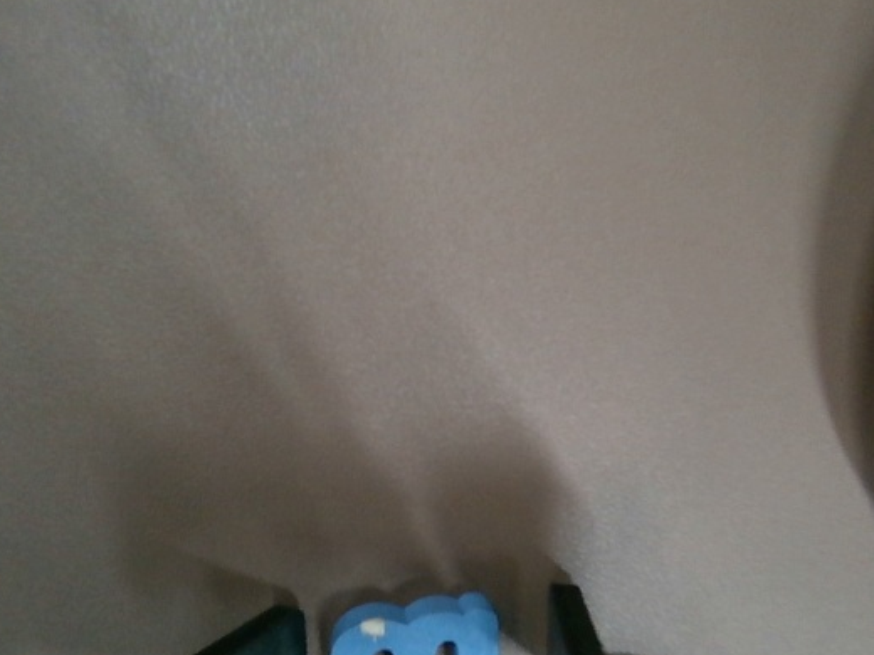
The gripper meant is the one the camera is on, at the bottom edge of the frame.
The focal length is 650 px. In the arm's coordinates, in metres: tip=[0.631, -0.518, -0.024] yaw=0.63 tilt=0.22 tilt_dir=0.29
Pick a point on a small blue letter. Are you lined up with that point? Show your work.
Small blue letter: at (412, 632)
Going straight down, the gripper lands at: (423, 638)
Offset right in the picture ≈ -0.005 m
Offset up in the picture ≈ 0.016 m
Picture right, in the arm's axes = (cos(yaw), sin(yaw)) = (cos(0.63), sin(0.63)) = (0.808, 0.589)
Picture up, in the arm's axes = (-sin(yaw), cos(yaw)) = (-0.589, 0.808)
Move = offset right × picture right + offset up × picture up = -0.005 × (0.808, 0.589) + 0.016 × (-0.589, 0.808) = (-0.013, 0.010) m
New position = tip + move = (0.631, -0.518) + (-0.013, 0.010) = (0.618, -0.508) m
Distance to move = √((-0.013)² + 0.010²) = 0.016 m
Lined up (within 0.02 m)? 0.016 < 0.02, so yes
